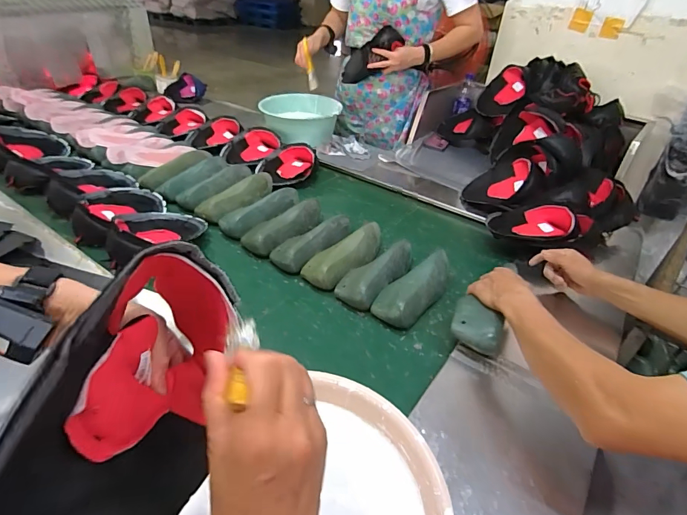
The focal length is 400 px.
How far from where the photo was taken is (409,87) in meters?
1.51

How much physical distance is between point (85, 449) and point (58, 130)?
157.0cm

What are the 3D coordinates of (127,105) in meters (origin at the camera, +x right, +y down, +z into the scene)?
(-0.992, -0.700, 1.829)

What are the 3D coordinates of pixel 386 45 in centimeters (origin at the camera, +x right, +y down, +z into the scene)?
(14.4, -71.7, 134.5)

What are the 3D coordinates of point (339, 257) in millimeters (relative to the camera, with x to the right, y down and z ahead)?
(-9, -1, 903)

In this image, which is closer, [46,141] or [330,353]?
[330,353]

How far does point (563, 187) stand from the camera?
3.490ft

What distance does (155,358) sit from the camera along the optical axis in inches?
13.25

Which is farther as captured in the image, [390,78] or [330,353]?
[390,78]

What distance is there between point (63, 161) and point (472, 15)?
4.645ft

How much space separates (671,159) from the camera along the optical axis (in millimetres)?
1387

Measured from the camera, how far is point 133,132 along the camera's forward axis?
1.41m

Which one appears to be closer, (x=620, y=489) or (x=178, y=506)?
(x=178, y=506)

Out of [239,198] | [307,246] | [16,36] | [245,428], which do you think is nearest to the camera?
[245,428]

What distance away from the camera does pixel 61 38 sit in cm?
175.0

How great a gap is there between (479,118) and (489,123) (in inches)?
2.60

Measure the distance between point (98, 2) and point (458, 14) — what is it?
167.3cm

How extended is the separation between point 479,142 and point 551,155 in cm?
46.6

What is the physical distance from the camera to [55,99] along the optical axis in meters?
1.66

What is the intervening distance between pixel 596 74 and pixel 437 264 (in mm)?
1136

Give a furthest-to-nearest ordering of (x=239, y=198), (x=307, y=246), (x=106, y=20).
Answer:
(x=106, y=20), (x=239, y=198), (x=307, y=246)

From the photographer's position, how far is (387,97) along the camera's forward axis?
1.50 meters

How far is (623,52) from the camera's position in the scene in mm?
1375
